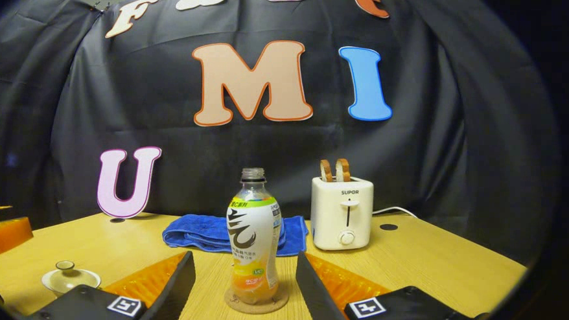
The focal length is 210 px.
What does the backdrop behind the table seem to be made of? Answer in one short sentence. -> It seems to be made of black fabric.
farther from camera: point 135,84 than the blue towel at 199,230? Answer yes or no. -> Yes.
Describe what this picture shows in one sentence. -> A gripper with orange fingers faces a drink bottle on a table, with a blue cloth, a white toaster holding bread and a small white lid-like object nearby, in front of a black curtain decorated with large letters.
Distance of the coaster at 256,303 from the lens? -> Around 22.8 cm.
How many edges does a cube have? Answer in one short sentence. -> A cube has twelve edges.
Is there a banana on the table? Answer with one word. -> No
